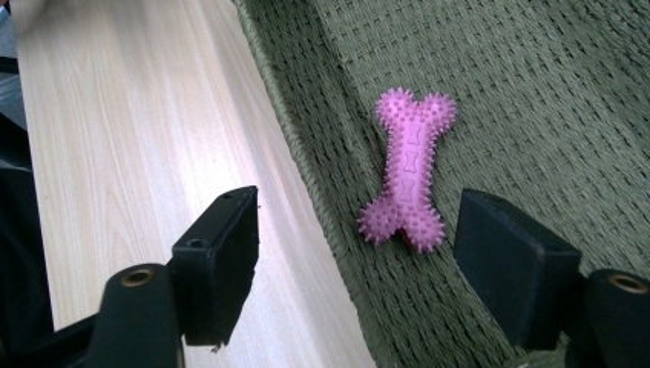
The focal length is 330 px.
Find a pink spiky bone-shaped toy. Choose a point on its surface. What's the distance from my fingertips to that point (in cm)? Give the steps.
Where the fingertips would meet: pixel (350, 203), depth ≈ 11.2 cm
Pink spiky bone-shaped toy: pixel (416, 120), depth ≈ 24.0 cm
Forward = object depth - fingertip depth = 24.0 - 11.2 = 12.8 cm
Right of the fingertips ≈ 5.7 cm
Down from the fingertips ≈ -5.2 cm
Straight-line distance = √(forward² + right² + down²) = √(12.8² + 5.7² + (-5.2)²) = 14.9 cm
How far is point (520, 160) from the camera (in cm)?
25.1
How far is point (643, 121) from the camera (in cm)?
24.5
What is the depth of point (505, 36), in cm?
27.7
